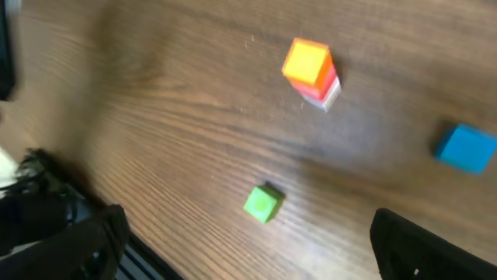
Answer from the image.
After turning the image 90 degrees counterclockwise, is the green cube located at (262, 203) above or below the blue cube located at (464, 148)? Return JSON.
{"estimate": "below"}
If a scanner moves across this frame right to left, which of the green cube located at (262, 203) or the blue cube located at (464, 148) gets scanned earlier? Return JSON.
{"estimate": "the blue cube"}
